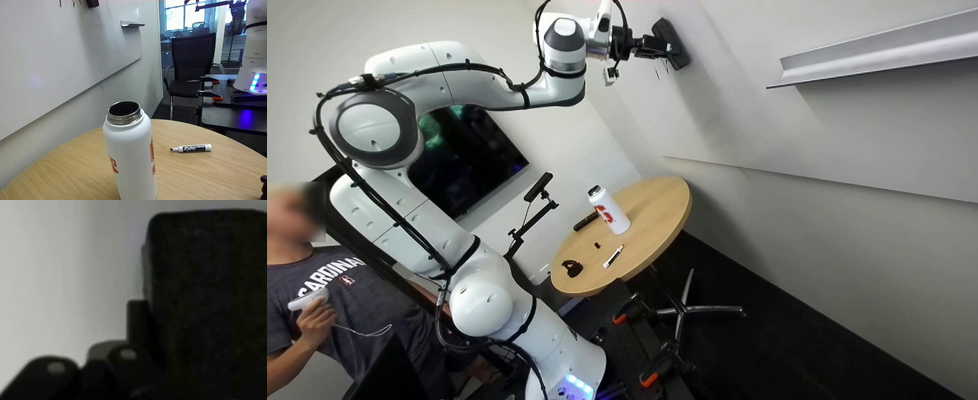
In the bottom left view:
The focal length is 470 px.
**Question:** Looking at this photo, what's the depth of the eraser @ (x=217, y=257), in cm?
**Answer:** approximately 15.3 cm

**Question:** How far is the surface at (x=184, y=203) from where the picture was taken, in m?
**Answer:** approximately 0.213 m

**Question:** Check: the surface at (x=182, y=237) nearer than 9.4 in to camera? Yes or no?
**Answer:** yes

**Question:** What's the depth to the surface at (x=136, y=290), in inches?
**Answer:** approximately 8.3 in

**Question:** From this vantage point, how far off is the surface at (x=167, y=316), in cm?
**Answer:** approximately 14.4 cm

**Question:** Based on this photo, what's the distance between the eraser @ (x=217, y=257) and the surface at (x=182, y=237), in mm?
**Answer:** approximately 14 mm

